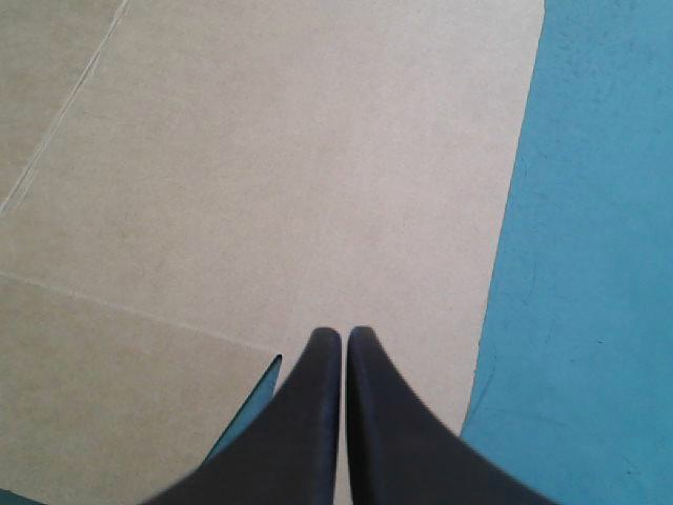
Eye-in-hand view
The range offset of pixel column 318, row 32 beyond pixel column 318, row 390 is 238 millimeters.
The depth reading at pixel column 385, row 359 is 102 millimeters.
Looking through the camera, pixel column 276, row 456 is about 70 millimeters away.
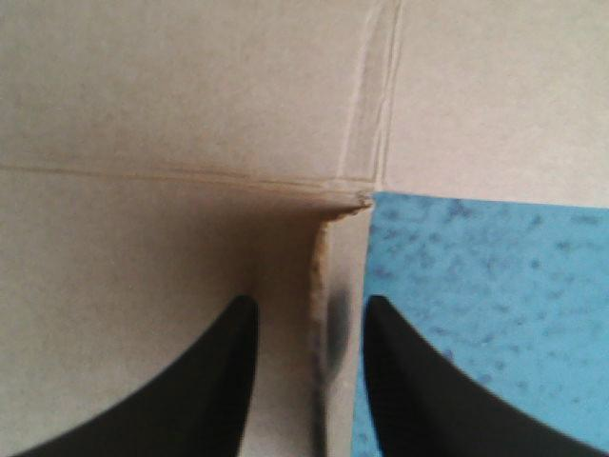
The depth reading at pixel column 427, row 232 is 137 millimeters.
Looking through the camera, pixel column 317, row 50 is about 127 millimeters away.
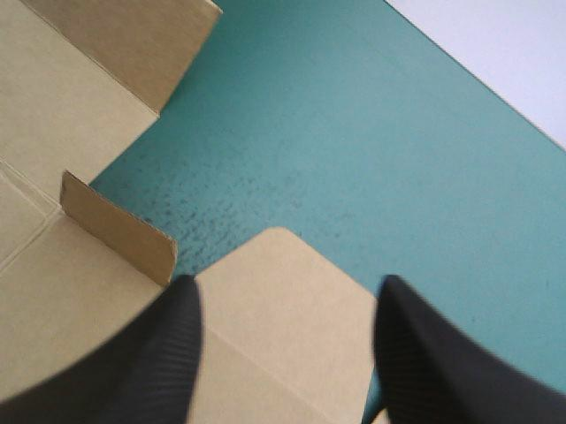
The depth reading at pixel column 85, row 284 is 315 millimeters.
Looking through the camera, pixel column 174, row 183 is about 350 millimeters away.
